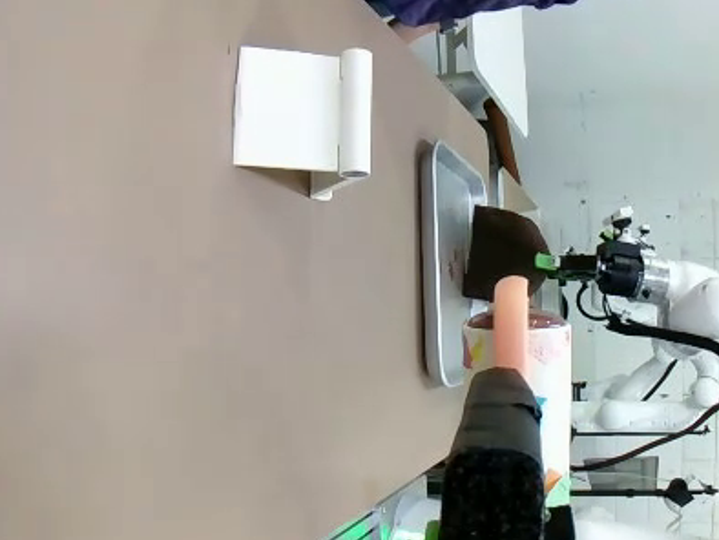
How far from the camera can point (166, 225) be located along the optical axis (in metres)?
0.44

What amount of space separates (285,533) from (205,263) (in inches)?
9.85

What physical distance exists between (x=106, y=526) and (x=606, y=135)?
12.959 feet

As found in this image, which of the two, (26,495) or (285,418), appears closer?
(26,495)

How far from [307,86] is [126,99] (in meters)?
0.17

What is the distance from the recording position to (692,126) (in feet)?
11.64

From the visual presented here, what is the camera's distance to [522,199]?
2.67 m

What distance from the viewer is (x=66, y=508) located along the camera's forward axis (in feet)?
1.11

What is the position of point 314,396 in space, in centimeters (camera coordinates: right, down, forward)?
(-4.4, 11.9, 62.0)

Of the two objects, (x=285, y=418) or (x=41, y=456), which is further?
(x=285, y=418)

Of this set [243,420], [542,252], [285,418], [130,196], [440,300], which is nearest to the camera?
[130,196]

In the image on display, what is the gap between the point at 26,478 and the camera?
0.32 metres

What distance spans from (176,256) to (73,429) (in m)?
0.15

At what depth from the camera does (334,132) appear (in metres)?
0.54

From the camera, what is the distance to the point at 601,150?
12.572ft

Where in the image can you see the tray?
(442, 259)

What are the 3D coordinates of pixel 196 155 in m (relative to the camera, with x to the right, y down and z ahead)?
(-0.121, -0.085, 0.477)

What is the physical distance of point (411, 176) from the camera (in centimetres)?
89.6
